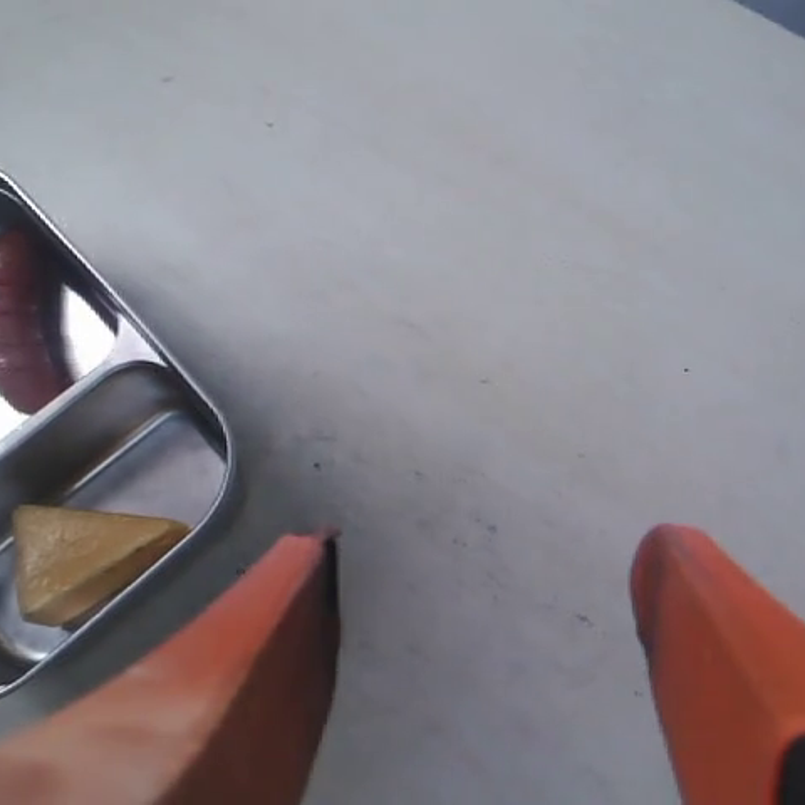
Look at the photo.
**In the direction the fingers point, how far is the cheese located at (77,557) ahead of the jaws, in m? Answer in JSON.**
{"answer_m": 0.197}

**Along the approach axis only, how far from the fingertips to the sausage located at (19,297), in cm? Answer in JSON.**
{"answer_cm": 28.9}

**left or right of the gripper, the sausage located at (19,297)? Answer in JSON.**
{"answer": "left"}

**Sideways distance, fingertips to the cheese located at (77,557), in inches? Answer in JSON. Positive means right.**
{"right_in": -6.8}

